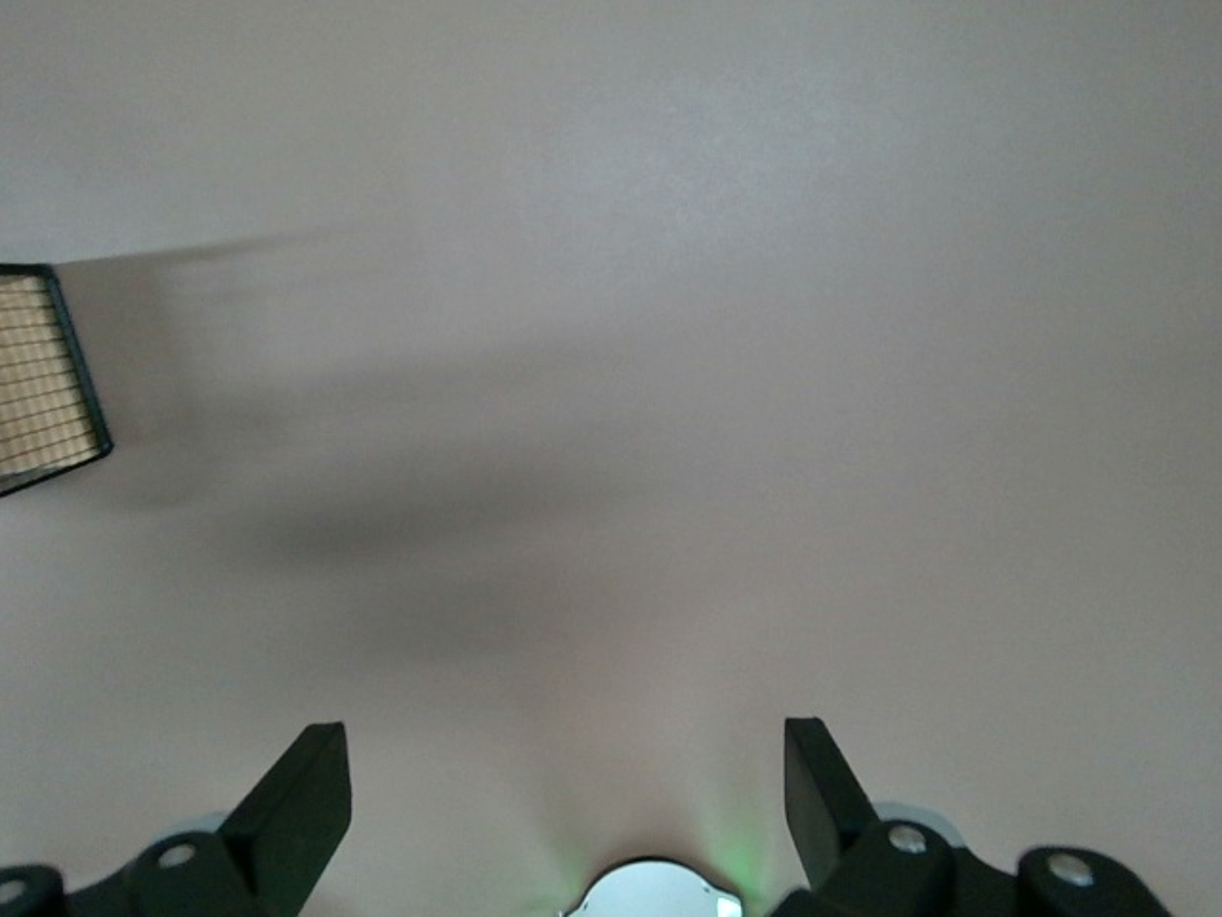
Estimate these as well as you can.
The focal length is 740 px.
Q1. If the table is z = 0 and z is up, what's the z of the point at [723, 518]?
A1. 0.0 centimetres

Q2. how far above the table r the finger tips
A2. 46.9 centimetres

